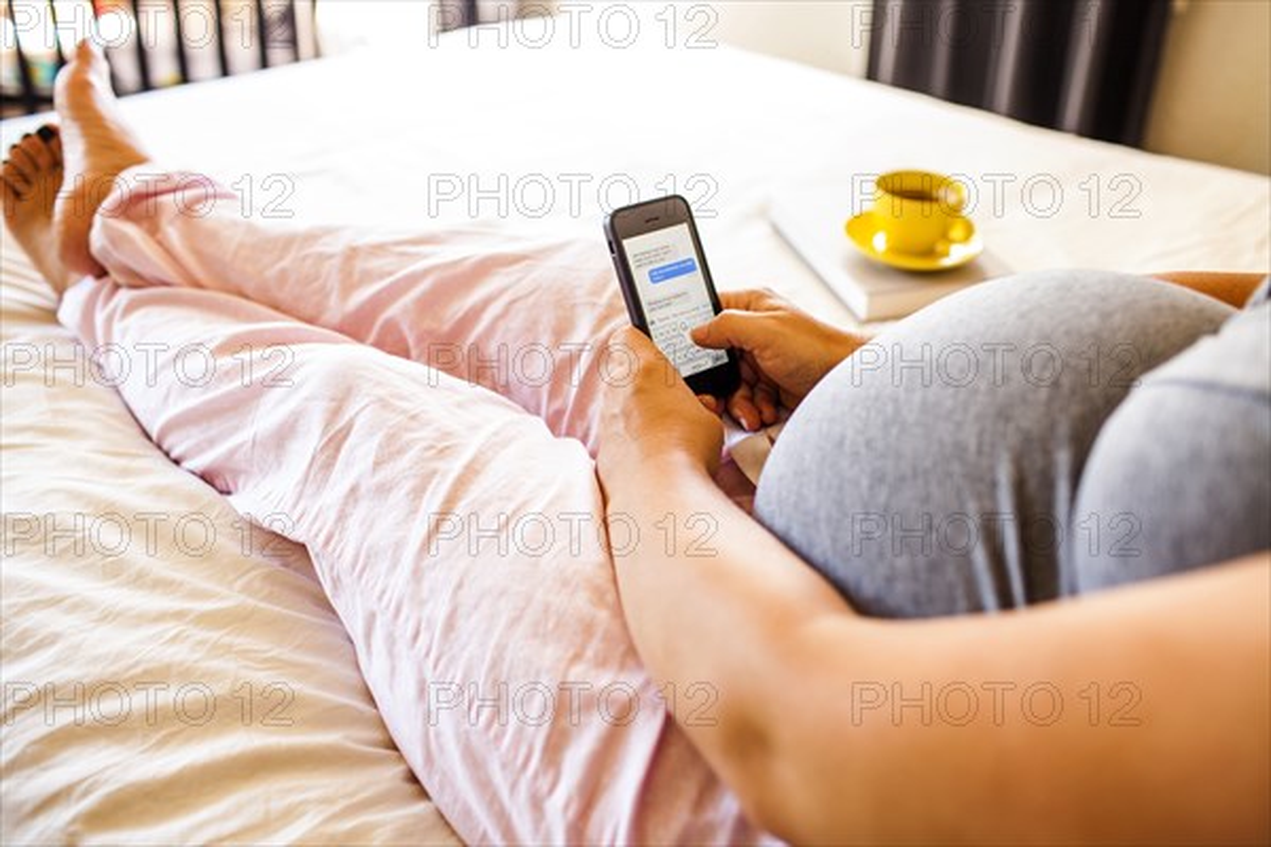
Question: The yellow saucer seen at x=911, y=261 — real length in m? Tell me briefly.
Answer: 0.11 m or so.

Question: Please give distance of the white book seen at x=856, y=269 from the yellow saucer seen at x=911, y=261. I need it in m. Tell me briefly.
Answer: Straight line: 0.05 m.

